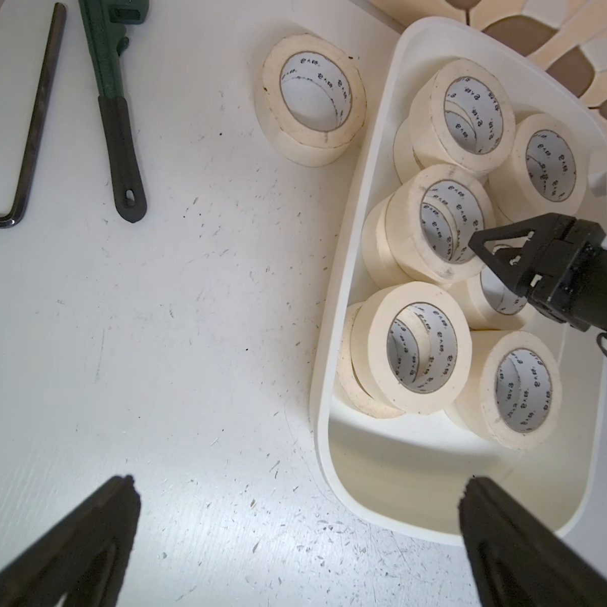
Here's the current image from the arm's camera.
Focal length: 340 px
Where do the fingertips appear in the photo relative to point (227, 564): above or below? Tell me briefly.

The fingertips appear above point (227, 564) in the photo.

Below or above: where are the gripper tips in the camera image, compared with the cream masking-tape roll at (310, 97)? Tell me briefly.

The gripper tips appear below the cream masking-tape roll at (310, 97) in the camera image.

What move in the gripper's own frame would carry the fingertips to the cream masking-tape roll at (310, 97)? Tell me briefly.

Move 1.2 centimetres right, 10.7 centimetres up and 38.1 centimetres forward.

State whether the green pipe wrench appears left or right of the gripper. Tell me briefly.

Left!

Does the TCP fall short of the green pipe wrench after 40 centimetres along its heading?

No

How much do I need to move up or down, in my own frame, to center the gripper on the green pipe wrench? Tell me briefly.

Go 15.6 centimetres up.

